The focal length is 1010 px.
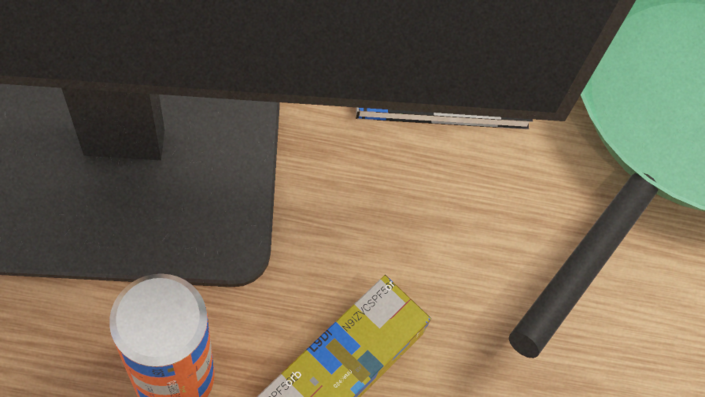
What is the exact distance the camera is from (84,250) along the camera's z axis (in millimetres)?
693

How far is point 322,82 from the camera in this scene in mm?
603

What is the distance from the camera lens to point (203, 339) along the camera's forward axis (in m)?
0.557

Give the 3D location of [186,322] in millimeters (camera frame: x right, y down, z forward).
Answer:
(-91, 68, 551)

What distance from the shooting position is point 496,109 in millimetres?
630

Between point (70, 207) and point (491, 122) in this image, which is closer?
point (70, 207)

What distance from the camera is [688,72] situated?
2.650ft

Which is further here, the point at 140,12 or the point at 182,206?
the point at 182,206

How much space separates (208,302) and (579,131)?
312mm

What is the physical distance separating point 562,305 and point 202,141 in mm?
282

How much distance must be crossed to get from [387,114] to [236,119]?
11.4 centimetres

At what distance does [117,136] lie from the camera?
695 mm

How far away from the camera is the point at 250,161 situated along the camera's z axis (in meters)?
0.733

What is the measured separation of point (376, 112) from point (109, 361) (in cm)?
26.4

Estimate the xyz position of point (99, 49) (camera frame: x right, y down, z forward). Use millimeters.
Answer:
(-145, -85, 576)

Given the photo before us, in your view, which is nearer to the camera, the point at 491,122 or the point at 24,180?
the point at 24,180

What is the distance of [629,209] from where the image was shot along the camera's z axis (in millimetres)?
699

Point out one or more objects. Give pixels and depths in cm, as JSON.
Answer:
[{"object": "can", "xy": [164, 337], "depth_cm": 54.6}]
